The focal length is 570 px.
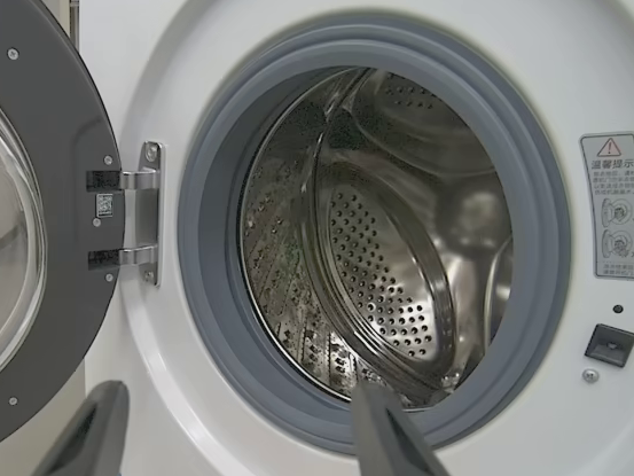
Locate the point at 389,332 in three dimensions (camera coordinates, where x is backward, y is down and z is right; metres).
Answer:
(-0.871, 0.143, 0.106)

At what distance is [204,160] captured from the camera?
1.744 ft

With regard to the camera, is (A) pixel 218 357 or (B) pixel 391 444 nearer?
(B) pixel 391 444

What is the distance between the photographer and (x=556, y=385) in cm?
39.0

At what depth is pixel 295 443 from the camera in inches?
20.28

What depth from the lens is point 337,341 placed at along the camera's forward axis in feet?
2.826

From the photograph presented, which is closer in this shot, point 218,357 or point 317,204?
point 218,357

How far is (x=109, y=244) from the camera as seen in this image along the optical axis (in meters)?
0.537

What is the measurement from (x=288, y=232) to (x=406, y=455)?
2.578 feet

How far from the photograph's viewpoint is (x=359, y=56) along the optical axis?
442 mm

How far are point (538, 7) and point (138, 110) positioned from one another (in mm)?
347

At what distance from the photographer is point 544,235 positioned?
387 mm

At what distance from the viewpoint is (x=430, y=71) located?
1.353 ft

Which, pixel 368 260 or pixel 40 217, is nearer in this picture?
pixel 40 217

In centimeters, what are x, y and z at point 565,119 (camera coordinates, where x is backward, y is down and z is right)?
(-37.8, -6.6, 14.3)

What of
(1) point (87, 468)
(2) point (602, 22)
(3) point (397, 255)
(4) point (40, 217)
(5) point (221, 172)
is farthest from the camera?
(3) point (397, 255)

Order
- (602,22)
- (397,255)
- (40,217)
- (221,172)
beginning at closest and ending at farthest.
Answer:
(602,22) → (40,217) → (221,172) → (397,255)

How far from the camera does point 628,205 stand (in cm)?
36.3

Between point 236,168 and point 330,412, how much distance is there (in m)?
0.255

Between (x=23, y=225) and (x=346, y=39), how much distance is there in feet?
0.974

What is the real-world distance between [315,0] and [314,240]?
1.618 ft

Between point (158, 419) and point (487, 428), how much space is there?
35.2 cm

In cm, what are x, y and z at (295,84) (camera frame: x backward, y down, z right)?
(-50.6, -12.5, -2.2)
